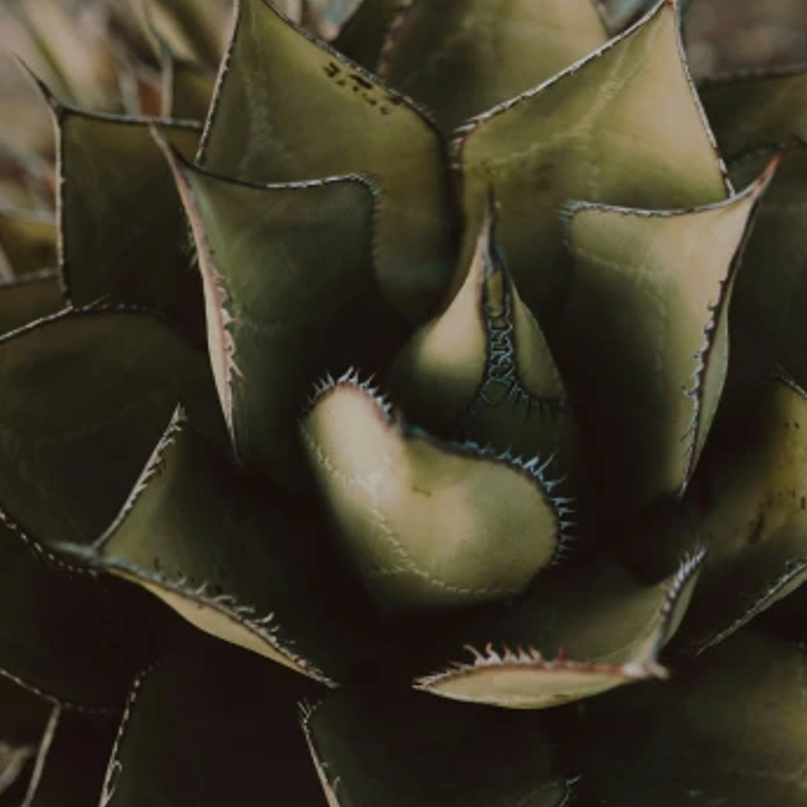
Depth of the pale green inner leaf located at [424, 508] from the viewer (cm)?
39.9
